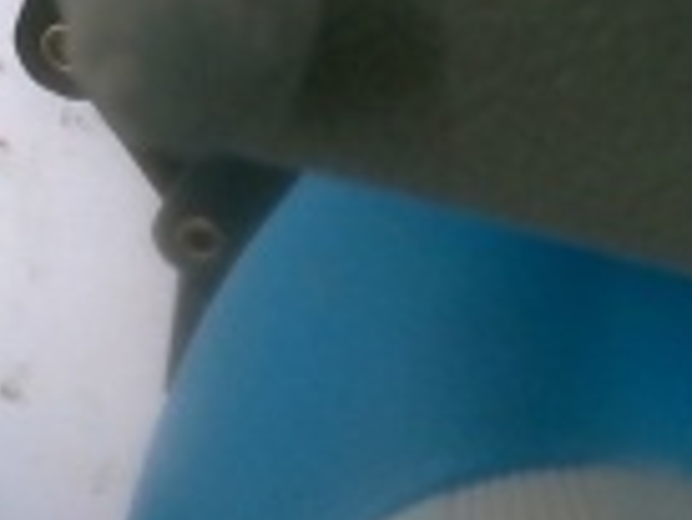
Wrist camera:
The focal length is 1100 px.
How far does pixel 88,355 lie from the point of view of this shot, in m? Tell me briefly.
From the lens, pixel 88,355 is about 0.354 meters away.
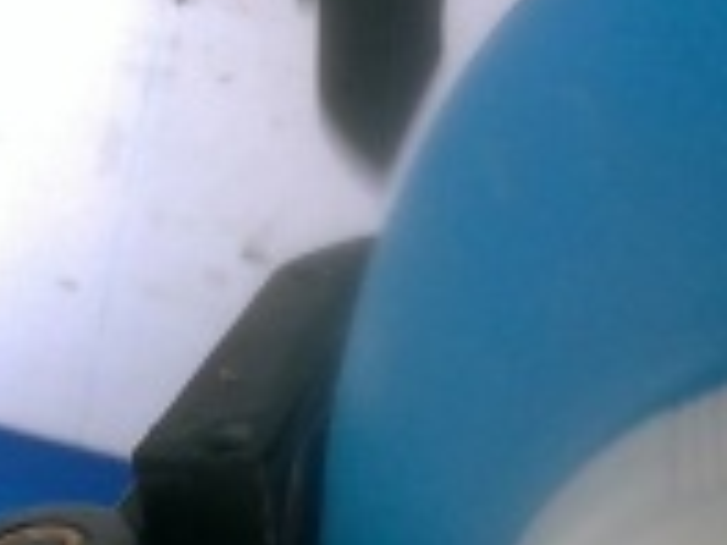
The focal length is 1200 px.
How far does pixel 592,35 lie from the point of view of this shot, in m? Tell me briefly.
From the lens, pixel 592,35 is about 0.086 meters away.
